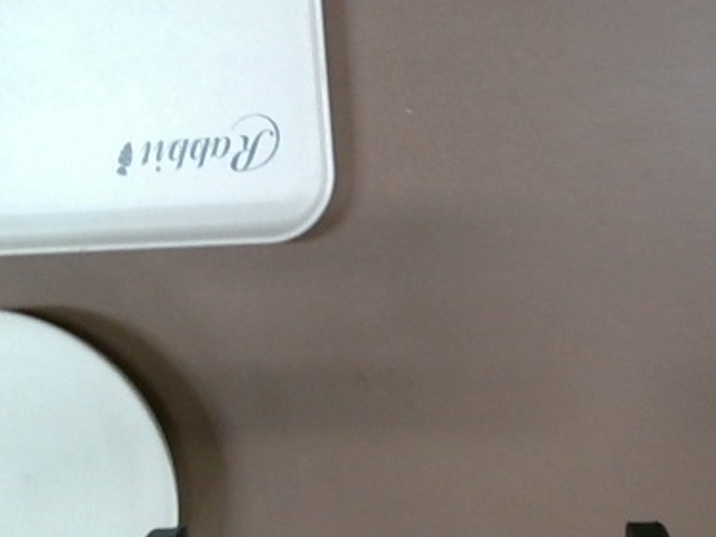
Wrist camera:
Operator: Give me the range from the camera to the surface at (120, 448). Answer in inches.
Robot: About 16.1 inches.
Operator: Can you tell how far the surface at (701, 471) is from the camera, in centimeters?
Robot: About 34.5 centimeters.
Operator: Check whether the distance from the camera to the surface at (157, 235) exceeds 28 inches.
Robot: No.
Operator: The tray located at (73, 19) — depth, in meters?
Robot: About 0.386 meters.
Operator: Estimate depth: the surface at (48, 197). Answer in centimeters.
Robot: About 40.3 centimeters.
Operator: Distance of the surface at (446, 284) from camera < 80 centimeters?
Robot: Yes.
